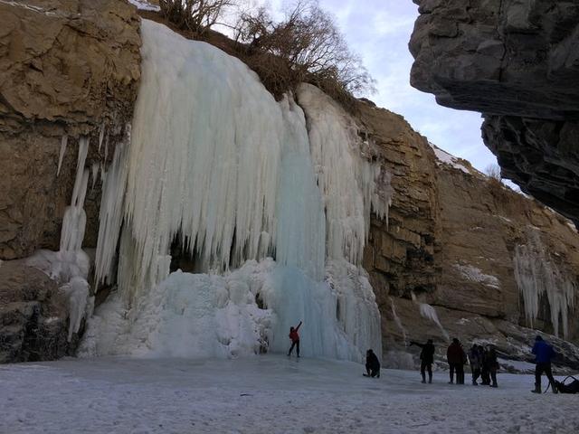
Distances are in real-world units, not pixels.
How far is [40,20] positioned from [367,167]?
10058 mm

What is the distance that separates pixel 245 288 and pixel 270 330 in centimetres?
107

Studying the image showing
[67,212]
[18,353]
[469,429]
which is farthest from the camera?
[67,212]

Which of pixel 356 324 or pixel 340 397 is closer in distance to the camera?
pixel 340 397

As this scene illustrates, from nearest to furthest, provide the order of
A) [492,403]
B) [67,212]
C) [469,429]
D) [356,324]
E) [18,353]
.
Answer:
1. [469,429]
2. [492,403]
3. [18,353]
4. [67,212]
5. [356,324]

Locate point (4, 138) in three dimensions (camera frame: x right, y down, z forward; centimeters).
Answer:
(-509, -140, 1048)

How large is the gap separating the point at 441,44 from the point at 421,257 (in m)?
14.2

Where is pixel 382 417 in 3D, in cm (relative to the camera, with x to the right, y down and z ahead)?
(87, 187, 548)

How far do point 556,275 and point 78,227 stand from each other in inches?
743

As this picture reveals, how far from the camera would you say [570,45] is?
14.3 feet

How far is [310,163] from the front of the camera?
16078 mm

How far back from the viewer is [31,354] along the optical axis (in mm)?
9562

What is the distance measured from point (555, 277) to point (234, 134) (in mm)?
15358

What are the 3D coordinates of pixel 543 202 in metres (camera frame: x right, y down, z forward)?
(3.54, -0.21, 8.17)

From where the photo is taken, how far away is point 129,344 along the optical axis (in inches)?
438

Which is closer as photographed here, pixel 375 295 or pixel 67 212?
pixel 67 212

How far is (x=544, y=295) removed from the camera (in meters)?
22.4

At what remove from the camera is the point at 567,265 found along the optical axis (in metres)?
23.7

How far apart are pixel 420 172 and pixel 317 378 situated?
11.1m

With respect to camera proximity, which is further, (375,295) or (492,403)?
(375,295)

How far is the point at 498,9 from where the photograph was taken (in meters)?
4.98

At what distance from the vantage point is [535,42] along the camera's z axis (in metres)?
4.74

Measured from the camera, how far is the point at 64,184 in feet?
37.0
